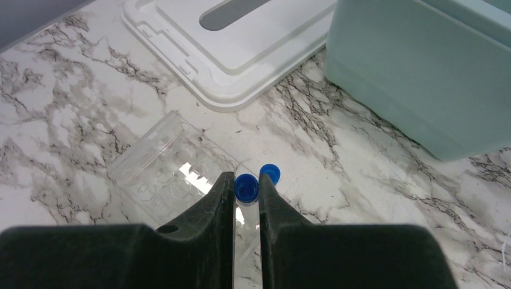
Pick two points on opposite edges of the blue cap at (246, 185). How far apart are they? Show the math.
Real span ~ 1.5 cm
Edge pixels: (246, 173), (246, 203)
Span in the image = 203 - 173 = 30 px
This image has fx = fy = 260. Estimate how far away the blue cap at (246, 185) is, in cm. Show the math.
Depth = focal length * real span / span in the image = 260 * 1.5 / 30 = 13.0 cm
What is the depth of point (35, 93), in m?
0.277
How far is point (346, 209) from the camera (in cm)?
23.9
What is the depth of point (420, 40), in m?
0.181
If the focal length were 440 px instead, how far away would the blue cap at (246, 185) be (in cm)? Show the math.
Depth = focal length * real span / span in the image = 440 * 1.5 / 30 = 22.0 cm
